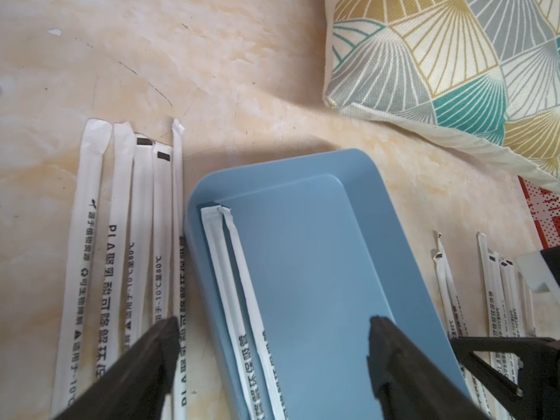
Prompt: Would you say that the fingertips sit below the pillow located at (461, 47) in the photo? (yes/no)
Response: Yes.

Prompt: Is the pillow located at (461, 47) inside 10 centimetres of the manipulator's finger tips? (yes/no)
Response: No.

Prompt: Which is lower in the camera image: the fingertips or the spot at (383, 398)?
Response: The spot at (383, 398).

